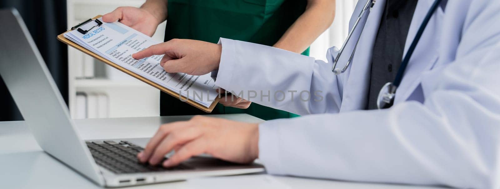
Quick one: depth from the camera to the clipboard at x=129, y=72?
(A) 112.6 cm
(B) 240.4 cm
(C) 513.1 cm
A
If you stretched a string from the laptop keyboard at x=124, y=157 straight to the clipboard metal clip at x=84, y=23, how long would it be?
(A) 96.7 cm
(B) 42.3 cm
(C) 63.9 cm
B
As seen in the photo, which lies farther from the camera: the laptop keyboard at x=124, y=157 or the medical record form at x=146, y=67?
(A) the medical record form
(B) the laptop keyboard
A
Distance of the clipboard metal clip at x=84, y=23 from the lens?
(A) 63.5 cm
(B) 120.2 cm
B
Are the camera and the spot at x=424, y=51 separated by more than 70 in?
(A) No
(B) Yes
A
